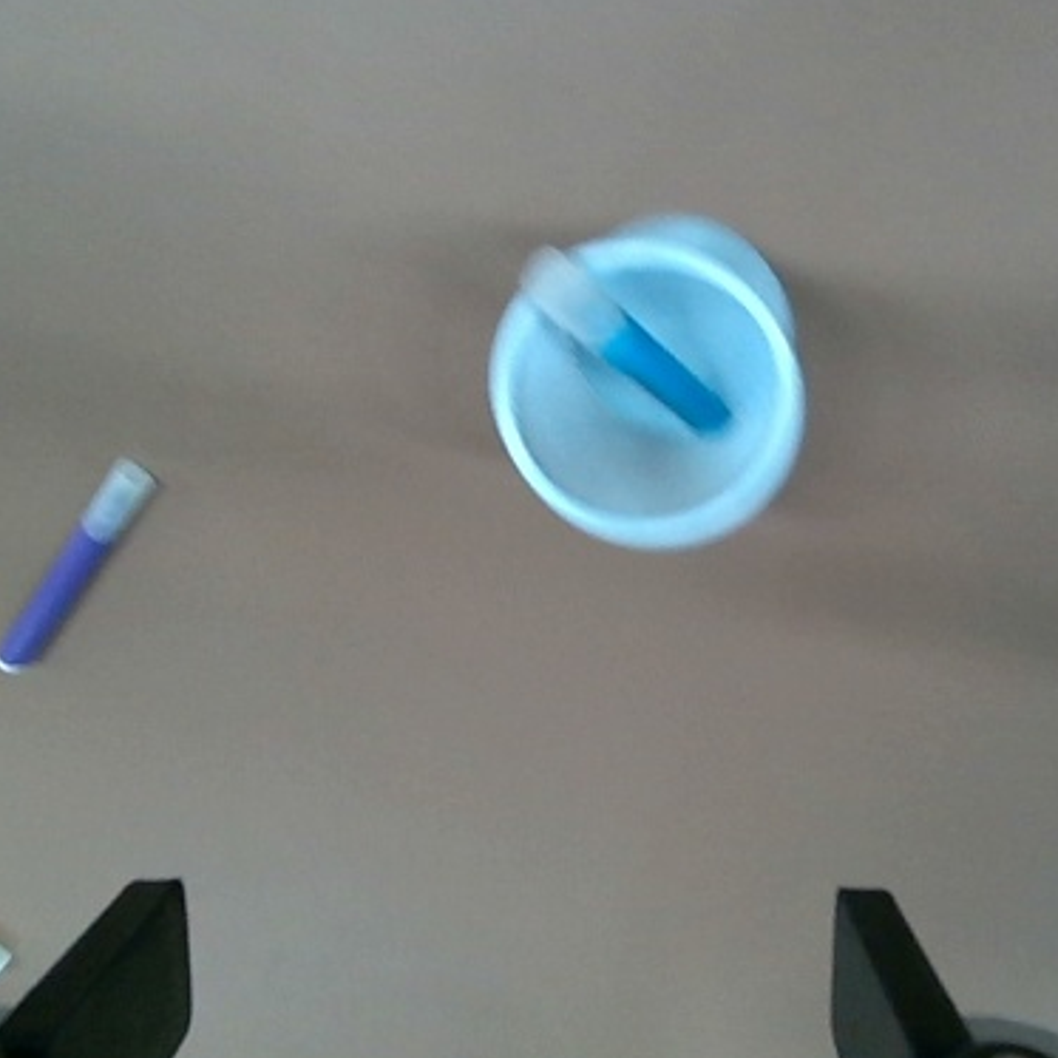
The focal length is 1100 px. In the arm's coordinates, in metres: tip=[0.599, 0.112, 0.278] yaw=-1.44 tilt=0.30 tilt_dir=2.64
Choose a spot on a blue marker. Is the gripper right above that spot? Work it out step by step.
Blue marker: at (129, 483)
Spot straight below the gripper: (679, 443)
Error right in the image ≈ -0.238 m
Error up in the image ≈ -0.036 m
Image right, in the arm's axes = (cos(yaw), sin(yaw)) = (cos(-1.44), sin(-1.44)) = (0.130, -0.991)
Image up, in the arm's axes = (-sin(yaw), cos(yaw)) = (0.991, 0.130)
Move = error right × image right + error up × image up = -0.238 × (0.130, -0.991) + (-0.036) × (0.991, 0.130) = (-0.067, 0.231) m
New position = tip + move = (0.599, 0.112) + (-0.067, 0.231) = (0.532, 0.343) m
Distance to move = √((-0.067)² + 0.231²) = 0.241 m
Lined up (within 0.02 m)? 0.241 ≥ 0.02, so no
